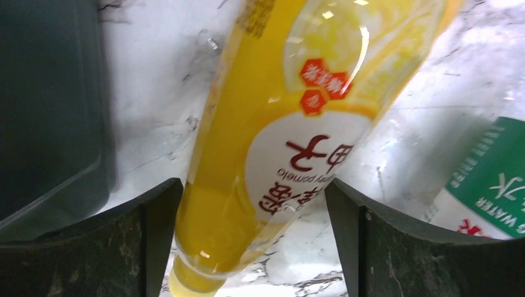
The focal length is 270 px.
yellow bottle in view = true
